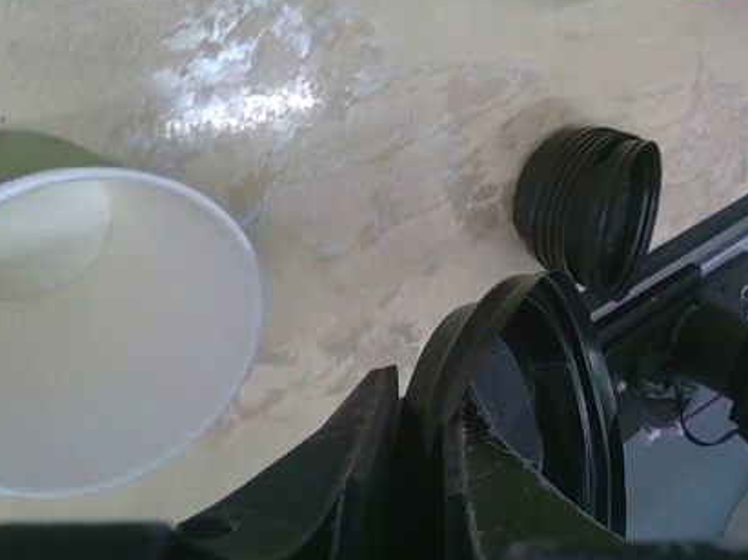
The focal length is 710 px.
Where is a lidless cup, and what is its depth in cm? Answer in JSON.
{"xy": [68, 337], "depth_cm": 24.8}
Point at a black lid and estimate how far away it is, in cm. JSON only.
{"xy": [530, 400], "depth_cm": 18.0}
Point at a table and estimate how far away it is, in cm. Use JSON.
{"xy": [414, 57], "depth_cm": 33.7}
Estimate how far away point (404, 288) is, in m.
0.385
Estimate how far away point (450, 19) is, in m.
0.343
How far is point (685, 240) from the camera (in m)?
0.557
